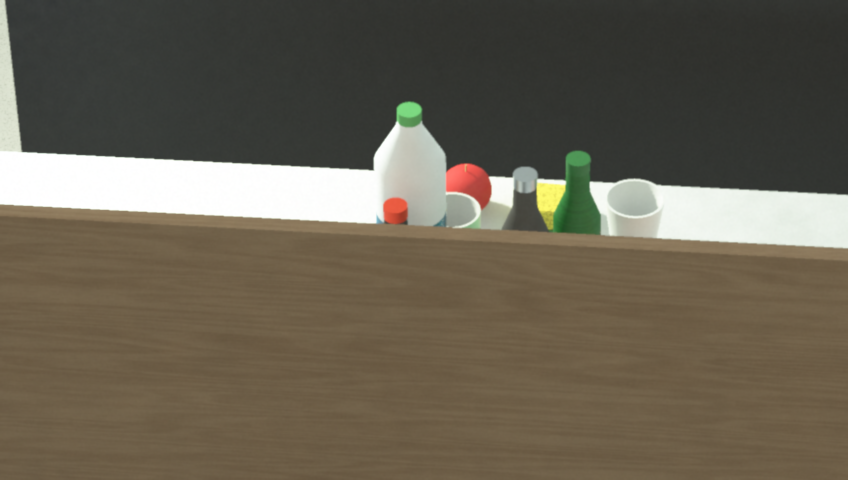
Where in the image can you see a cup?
(634, 208)

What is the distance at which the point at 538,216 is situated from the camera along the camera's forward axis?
444.1cm

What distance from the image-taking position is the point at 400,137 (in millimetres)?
4389

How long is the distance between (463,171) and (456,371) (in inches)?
33.21

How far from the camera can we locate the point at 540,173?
5.14m

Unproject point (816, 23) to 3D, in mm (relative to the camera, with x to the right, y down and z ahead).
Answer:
(537, -296, 4920)

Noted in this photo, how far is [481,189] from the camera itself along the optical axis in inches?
184.02

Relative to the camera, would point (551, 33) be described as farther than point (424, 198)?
Yes

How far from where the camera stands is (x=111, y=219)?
148.90 inches

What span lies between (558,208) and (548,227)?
197 millimetres

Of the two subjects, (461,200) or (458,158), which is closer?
(461,200)

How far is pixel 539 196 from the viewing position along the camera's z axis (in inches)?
184.24

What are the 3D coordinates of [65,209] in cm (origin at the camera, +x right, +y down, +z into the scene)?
(-37.9, -3.2, 379.6)

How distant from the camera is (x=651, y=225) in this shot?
4.59 metres

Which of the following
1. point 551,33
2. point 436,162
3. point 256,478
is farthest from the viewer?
point 551,33

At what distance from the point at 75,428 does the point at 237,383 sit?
202mm

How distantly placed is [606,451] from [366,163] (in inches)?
51.58

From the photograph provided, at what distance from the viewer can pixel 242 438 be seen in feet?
13.01
